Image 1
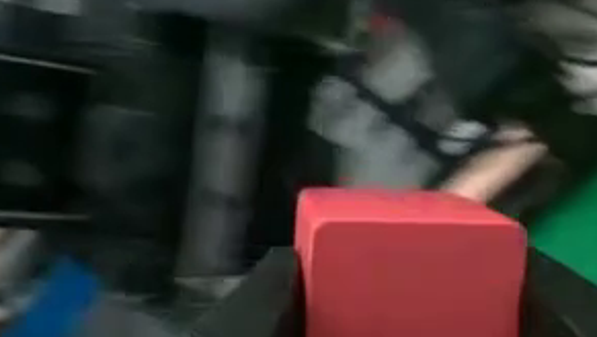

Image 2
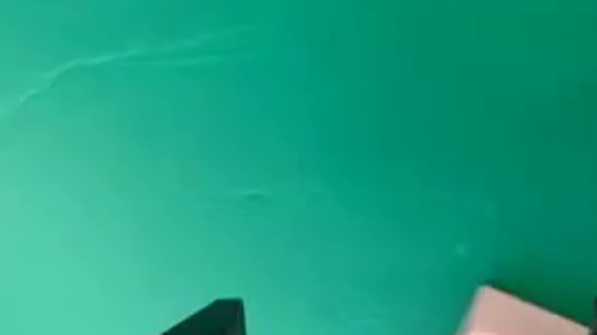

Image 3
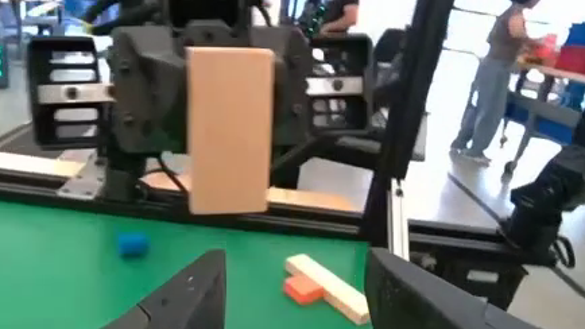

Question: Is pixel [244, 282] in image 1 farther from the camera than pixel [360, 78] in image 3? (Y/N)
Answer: N

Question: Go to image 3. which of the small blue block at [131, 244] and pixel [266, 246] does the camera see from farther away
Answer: pixel [266, 246]

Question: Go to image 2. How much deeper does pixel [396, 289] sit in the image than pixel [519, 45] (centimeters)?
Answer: 2.6 cm

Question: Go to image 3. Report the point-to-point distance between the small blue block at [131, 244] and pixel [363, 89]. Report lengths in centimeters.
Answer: 34.5 cm

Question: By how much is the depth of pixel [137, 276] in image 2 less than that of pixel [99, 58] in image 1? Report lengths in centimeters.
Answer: 3.8 cm

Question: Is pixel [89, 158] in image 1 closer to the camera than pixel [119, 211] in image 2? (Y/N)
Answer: N

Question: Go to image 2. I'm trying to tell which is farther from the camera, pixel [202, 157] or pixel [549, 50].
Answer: pixel [202, 157]

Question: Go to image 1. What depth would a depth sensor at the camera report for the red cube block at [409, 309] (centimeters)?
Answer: 9.0 cm

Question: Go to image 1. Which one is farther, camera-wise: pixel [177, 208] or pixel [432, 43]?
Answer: pixel [432, 43]

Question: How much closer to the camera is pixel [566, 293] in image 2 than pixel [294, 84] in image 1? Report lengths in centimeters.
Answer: 6.5 cm

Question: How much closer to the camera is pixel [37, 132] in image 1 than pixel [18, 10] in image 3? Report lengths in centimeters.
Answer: 412.8 cm

